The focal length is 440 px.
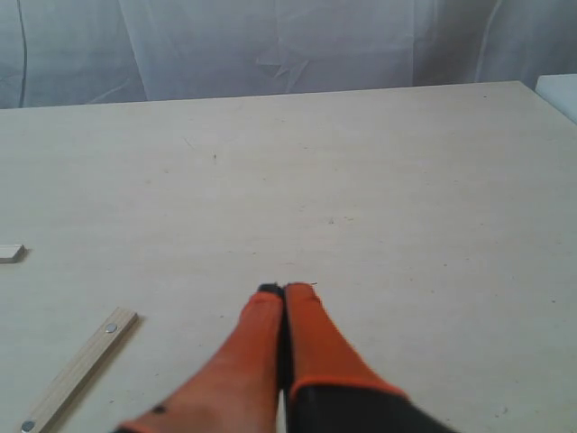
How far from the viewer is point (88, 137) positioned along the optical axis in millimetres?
588

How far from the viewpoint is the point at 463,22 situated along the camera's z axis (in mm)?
694

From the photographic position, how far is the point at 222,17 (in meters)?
0.699

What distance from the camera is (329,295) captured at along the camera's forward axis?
34.7 cm

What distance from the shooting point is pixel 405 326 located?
0.321 metres

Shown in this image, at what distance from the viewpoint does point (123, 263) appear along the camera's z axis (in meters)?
0.390

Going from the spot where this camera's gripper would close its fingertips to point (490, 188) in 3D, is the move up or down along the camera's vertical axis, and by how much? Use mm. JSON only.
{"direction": "up", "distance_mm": 41}

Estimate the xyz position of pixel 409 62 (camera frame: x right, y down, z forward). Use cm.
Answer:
(20.0, -22.0, 73.1)

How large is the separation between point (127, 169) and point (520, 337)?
0.425m

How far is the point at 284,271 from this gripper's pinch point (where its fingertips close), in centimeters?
25.2

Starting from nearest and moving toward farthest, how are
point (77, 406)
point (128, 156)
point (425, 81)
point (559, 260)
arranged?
point (77, 406) < point (559, 260) < point (128, 156) < point (425, 81)

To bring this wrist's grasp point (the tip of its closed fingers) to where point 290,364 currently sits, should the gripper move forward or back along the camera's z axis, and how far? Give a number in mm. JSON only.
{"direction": "back", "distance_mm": 25}

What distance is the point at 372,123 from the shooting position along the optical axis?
58.0 centimetres

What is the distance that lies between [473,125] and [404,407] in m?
0.549

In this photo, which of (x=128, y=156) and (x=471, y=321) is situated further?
(x=128, y=156)

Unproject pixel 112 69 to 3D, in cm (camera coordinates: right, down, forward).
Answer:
(-29.6, -21.7, 75.9)

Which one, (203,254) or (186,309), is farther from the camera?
(203,254)

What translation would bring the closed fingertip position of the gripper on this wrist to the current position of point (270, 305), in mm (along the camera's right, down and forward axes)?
(-3, -7, -19)

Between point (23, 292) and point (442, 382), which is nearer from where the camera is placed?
point (442, 382)

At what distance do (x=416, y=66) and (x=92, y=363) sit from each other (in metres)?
0.640

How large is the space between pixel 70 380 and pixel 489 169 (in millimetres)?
430

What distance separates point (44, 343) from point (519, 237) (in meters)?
0.389

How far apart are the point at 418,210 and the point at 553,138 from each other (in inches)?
8.73

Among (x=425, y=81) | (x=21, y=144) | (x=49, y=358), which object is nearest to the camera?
(x=49, y=358)

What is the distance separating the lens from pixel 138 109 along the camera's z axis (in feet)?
2.149

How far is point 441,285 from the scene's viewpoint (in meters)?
0.349

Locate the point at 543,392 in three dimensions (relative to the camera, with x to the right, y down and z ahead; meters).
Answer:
(0.158, 0.121, 0.276)
